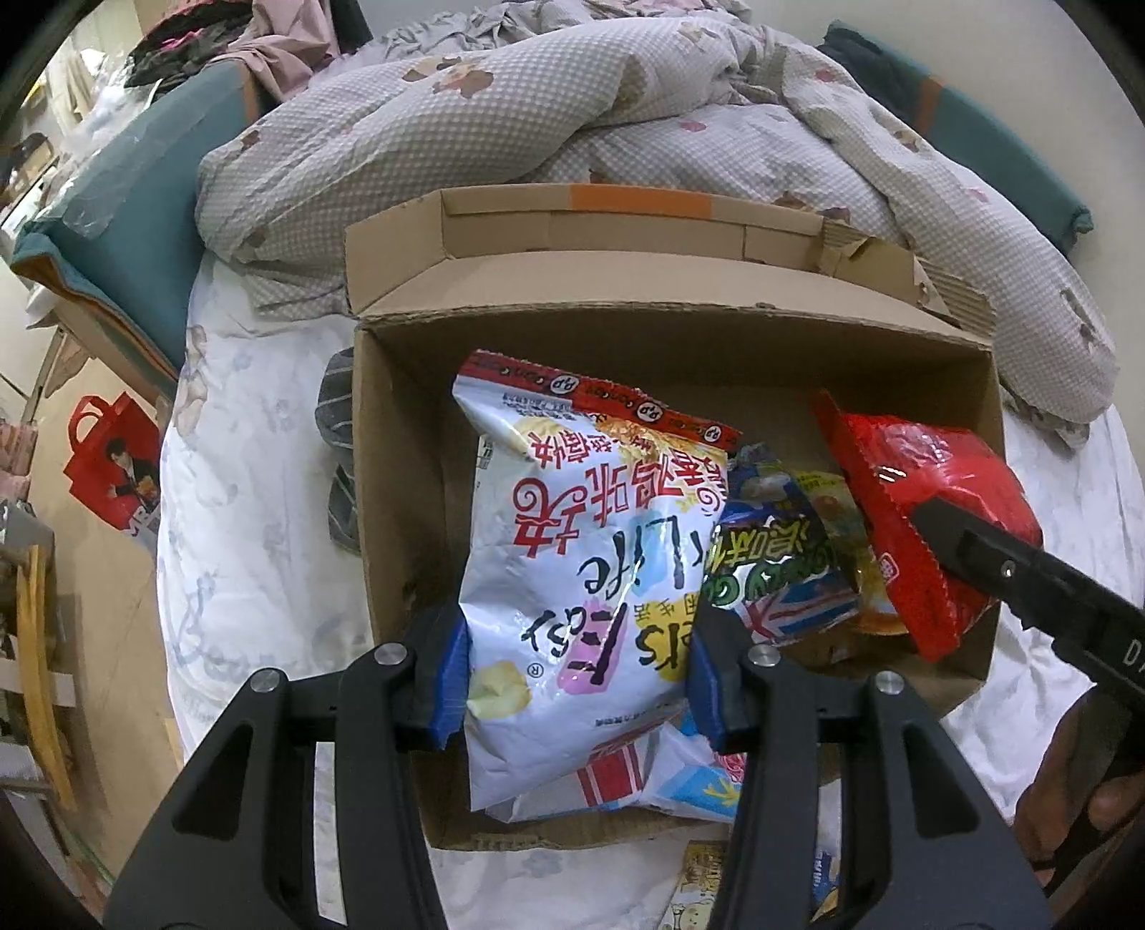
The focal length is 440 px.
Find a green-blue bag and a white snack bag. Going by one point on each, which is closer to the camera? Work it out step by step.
Green-blue bag: at (779, 572), depth ≈ 15.9 cm
White snack bag: at (574, 559), depth ≈ 8.8 cm
Compare the depths: 8.8 < 15.9
Answer: white snack bag
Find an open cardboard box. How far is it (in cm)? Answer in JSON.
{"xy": [401, 458], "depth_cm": 14.1}
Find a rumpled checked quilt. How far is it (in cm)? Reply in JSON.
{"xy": [574, 116], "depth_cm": 26.1}
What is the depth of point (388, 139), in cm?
22.7
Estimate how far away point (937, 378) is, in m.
0.184
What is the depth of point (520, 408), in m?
0.092
